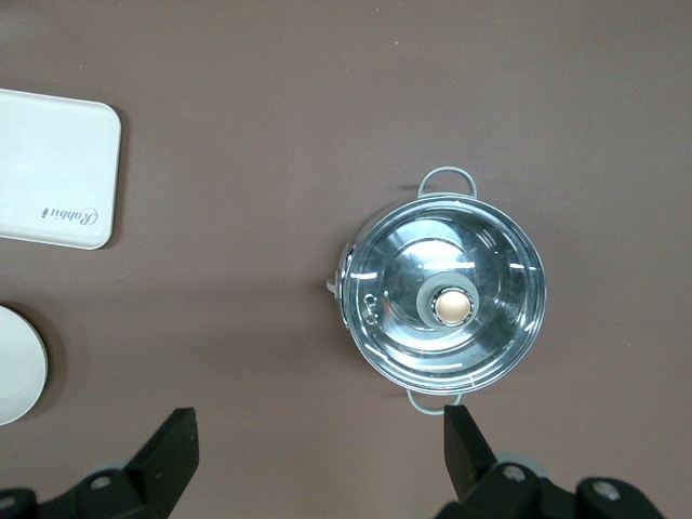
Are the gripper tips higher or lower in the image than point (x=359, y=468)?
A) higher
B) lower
A) higher
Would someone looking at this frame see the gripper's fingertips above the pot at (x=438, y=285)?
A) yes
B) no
B) no
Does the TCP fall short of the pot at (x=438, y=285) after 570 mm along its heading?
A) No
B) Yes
A) No
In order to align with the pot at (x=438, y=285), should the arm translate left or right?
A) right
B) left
A) right
